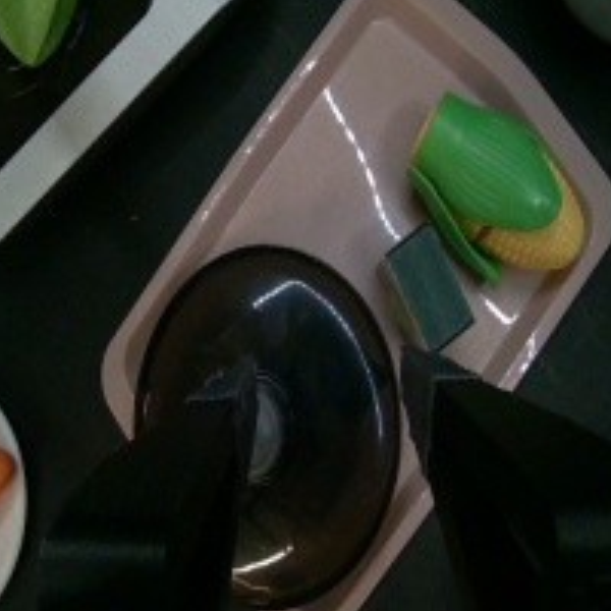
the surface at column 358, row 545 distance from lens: 197 millimeters.
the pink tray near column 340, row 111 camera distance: 247 millimeters.
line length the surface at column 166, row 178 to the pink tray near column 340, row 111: 95 millimeters.
